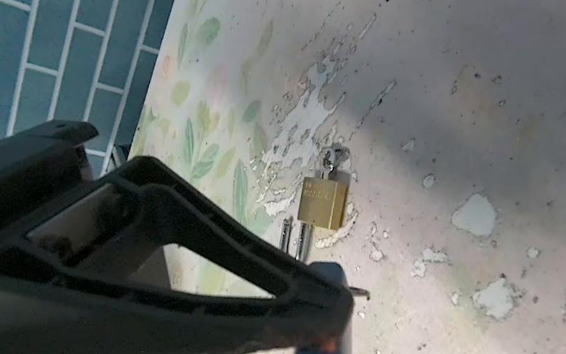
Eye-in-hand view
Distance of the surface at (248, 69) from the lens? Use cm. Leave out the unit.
41.5

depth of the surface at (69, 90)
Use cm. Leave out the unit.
65.9

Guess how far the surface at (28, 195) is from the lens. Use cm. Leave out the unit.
12.7

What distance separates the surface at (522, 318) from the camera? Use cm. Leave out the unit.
18.8

